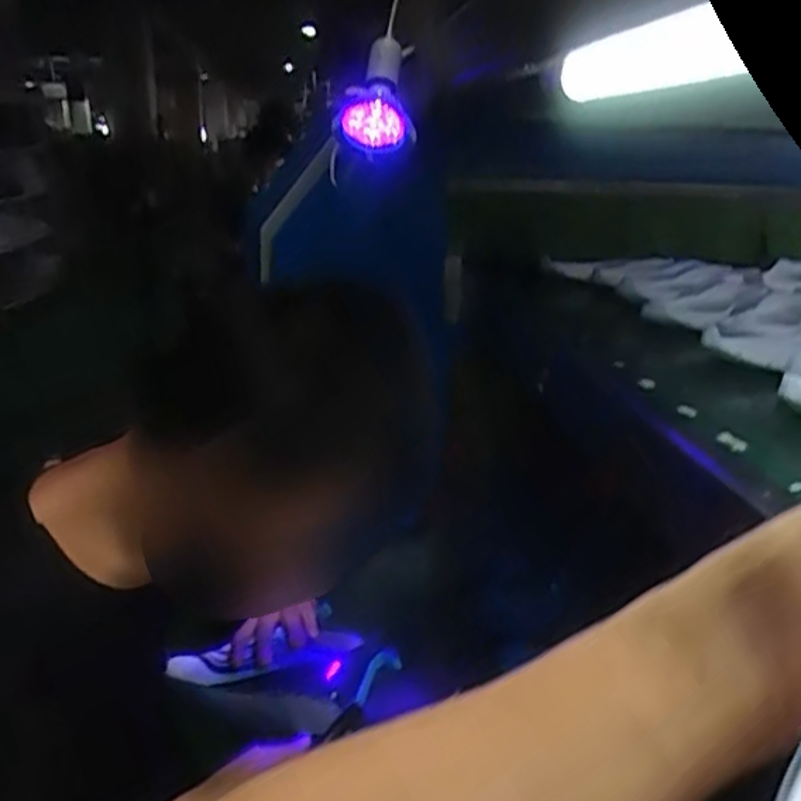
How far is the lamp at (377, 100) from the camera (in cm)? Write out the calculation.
Edge pixels: (381, 37), (381, 154)
True size ~ 13.0 cm
Size in the image = 154 - 37 = 117 px
Focal length ~ 820 px
Distance from the camera = focal length * true size / size in the image = 820 * 13.0 / 117 = 91.1 cm
